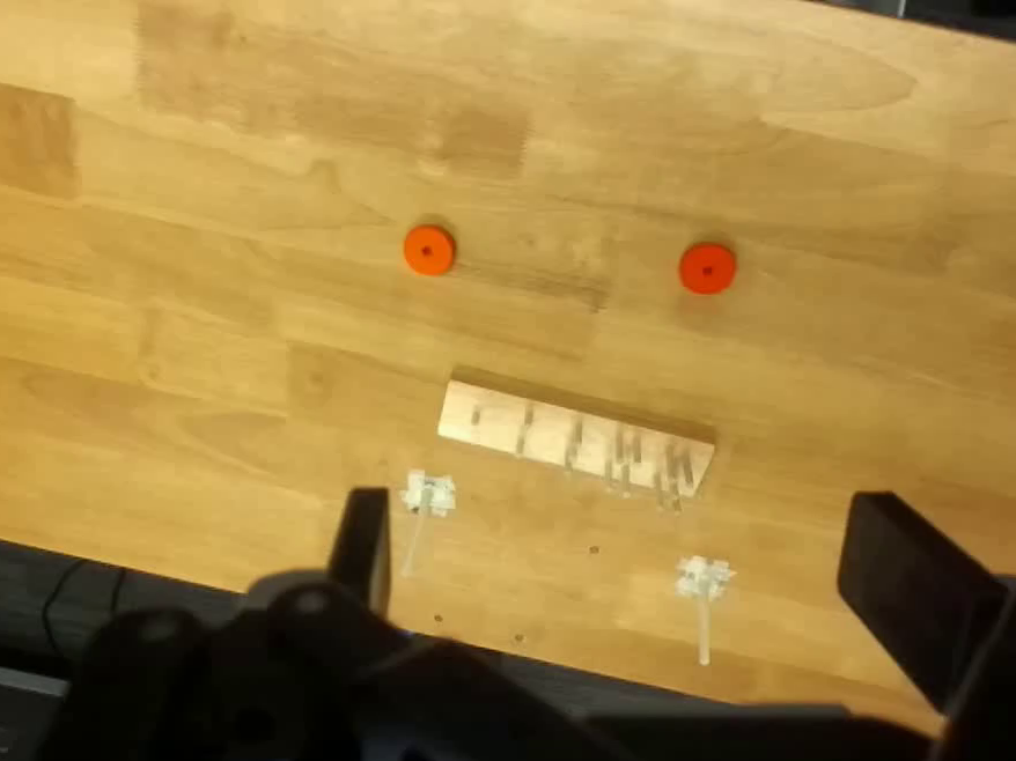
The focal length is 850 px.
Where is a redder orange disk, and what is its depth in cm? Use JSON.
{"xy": [708, 270], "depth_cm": 59.4}
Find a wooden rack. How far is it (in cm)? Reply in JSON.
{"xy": [500, 419], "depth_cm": 67.8}
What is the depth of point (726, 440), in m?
0.671
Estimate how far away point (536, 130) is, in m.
0.566
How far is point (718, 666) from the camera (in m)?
0.803
